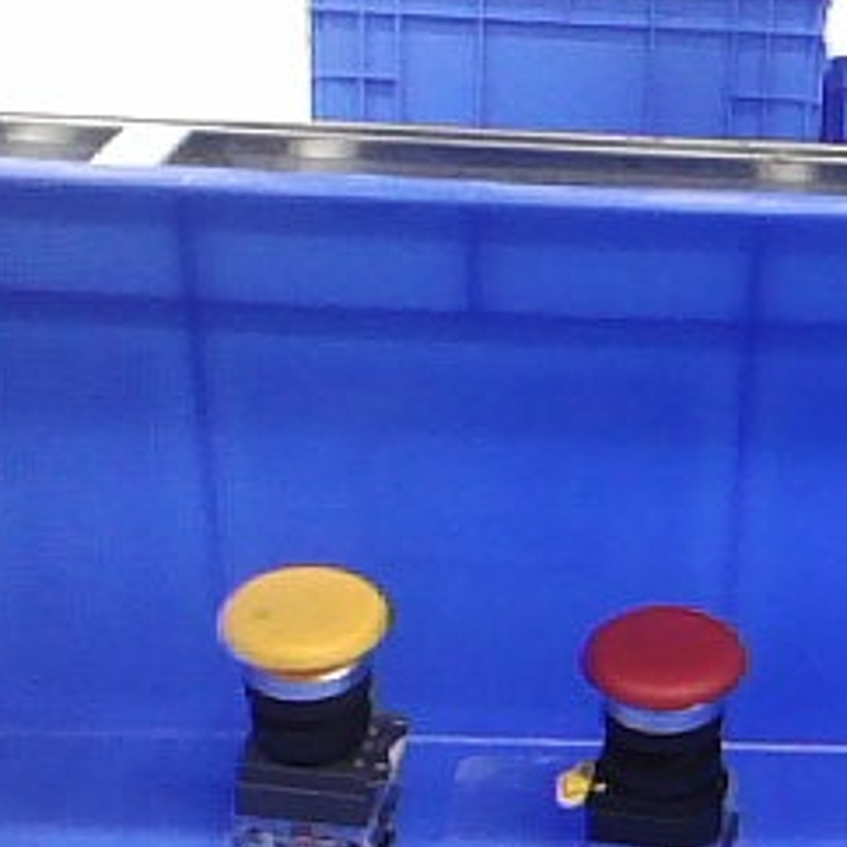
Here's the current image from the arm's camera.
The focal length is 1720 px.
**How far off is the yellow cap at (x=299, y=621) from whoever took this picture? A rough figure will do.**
40 centimeters

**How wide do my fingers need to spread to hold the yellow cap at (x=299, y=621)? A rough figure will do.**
4 centimeters

